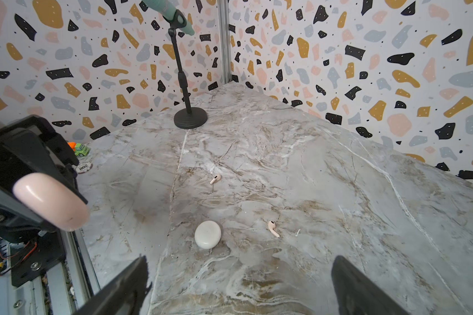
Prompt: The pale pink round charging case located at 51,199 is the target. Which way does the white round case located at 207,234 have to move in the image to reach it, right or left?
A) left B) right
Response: A

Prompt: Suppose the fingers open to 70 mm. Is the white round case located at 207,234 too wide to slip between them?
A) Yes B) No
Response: B

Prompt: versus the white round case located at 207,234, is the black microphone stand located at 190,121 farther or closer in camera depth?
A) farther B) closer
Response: A

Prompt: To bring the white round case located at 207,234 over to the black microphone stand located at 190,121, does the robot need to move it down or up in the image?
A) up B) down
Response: A

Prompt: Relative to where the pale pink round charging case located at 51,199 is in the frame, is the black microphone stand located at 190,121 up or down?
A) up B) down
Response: A

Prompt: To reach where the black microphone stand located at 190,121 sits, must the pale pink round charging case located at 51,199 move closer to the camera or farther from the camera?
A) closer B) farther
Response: B

